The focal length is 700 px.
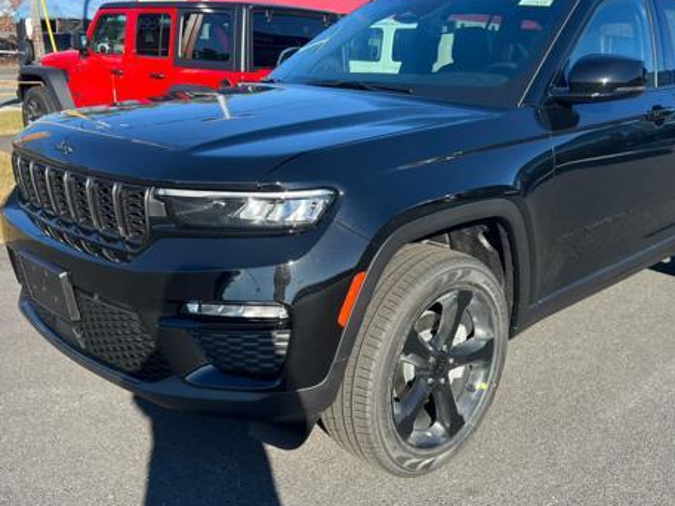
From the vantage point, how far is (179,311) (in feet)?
7.07

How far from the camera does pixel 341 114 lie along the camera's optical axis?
2.65 metres

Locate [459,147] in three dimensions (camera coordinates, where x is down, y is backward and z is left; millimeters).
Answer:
(-381, -2513, -440)

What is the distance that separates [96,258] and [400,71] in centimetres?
168

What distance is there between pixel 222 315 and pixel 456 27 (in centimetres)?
199

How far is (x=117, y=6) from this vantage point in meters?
8.89

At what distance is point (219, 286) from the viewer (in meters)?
2.09

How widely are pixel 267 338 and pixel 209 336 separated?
176 millimetres

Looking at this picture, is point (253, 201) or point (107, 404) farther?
point (107, 404)

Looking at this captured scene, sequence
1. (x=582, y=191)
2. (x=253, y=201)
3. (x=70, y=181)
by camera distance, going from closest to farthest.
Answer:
(x=253, y=201) → (x=70, y=181) → (x=582, y=191)

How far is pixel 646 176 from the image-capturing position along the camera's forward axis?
11.3 feet

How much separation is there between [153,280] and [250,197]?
0.40 metres

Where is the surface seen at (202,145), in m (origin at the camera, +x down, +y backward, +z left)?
(-0.34, -2.27, 0.43)

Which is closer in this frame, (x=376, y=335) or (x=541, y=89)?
(x=376, y=335)

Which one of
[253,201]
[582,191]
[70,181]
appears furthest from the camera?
[582,191]

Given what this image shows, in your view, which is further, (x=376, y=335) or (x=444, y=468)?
(x=444, y=468)

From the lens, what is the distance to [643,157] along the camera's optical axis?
133 inches

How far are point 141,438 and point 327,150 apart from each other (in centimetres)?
154

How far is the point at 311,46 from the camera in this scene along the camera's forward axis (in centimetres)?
399

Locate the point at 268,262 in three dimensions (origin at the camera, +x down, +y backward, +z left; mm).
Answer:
(28, -2067, 200)

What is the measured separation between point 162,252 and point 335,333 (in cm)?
58

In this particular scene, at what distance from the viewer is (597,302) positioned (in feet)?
14.9

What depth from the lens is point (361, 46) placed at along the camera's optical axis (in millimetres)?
3667
